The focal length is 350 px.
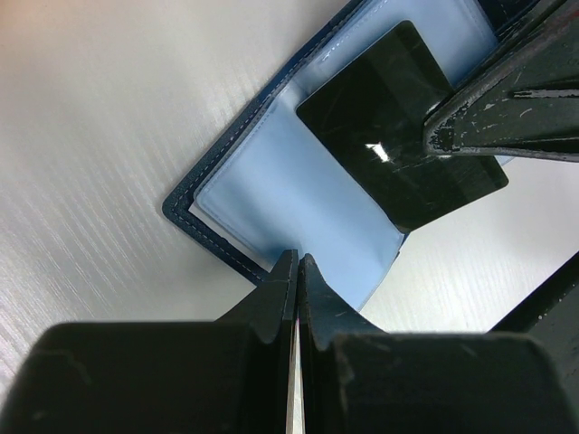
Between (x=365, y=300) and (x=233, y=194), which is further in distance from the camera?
(x=365, y=300)

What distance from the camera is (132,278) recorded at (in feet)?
0.43

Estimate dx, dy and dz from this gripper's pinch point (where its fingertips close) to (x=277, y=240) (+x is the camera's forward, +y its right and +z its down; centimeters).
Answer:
(0.0, -0.7, -0.9)

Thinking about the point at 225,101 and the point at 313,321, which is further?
the point at 225,101

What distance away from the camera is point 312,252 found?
15.6cm

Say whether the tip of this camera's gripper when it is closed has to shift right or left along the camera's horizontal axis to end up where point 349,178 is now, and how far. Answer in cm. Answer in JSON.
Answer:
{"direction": "right", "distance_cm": 2.5}

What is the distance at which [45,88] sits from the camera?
0.11 m

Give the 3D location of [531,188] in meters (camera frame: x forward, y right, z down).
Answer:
(0.228, 0.156, -0.017)

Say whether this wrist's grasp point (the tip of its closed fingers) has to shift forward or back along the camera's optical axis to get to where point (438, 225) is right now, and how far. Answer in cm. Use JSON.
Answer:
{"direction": "forward", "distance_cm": 4.7}

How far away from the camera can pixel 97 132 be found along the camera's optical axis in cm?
12.2

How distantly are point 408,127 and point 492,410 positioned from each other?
0.13 m

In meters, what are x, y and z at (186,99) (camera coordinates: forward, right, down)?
(0.133, -0.039, -0.044)

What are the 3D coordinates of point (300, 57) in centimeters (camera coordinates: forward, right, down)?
(14.9, 0.4, -6.6)

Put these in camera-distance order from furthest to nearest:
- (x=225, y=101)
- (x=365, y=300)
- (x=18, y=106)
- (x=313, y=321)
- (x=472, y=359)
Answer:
(x=365, y=300), (x=225, y=101), (x=18, y=106), (x=313, y=321), (x=472, y=359)

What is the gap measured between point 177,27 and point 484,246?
20.1 centimetres

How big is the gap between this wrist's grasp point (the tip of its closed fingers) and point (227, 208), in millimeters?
35

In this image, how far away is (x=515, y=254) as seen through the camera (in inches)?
9.00

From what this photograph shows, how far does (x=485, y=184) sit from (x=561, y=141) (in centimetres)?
3.6

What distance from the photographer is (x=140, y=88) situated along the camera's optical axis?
12.6 cm

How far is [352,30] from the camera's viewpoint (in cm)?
14.5

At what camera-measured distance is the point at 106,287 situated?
129mm

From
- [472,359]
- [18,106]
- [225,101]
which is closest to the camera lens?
[472,359]

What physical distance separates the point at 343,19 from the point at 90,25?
98 mm

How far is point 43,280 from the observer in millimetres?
121

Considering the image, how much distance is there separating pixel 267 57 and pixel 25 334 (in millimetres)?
135
